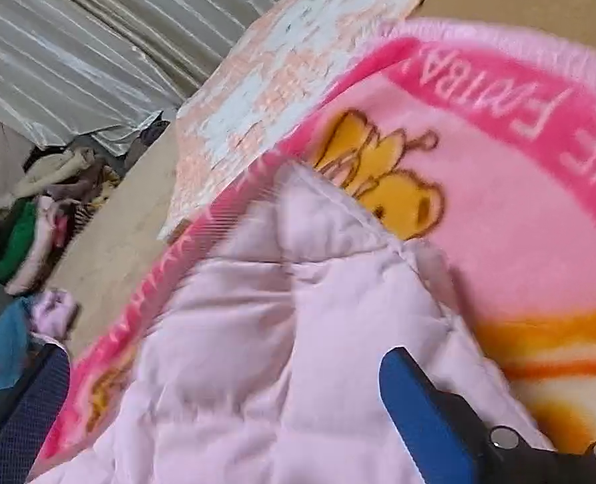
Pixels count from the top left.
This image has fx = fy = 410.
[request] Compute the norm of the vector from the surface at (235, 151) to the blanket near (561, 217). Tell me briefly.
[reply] Close to 60.0cm.
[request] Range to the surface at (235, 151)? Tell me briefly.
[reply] The surface at (235, 151) sits about 72.8cm away.
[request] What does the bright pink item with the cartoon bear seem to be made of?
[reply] It seems to be made of soft, fleecy fabric.
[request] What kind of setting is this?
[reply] It looks like a floor area with bedding spread out and clothes piled to one side.
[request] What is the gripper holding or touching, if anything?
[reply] Possibly the pale pink quilted item
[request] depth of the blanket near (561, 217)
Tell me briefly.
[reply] It's 21.7cm away.
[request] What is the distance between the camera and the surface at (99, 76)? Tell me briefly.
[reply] 222.9cm.
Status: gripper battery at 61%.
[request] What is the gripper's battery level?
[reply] 61%
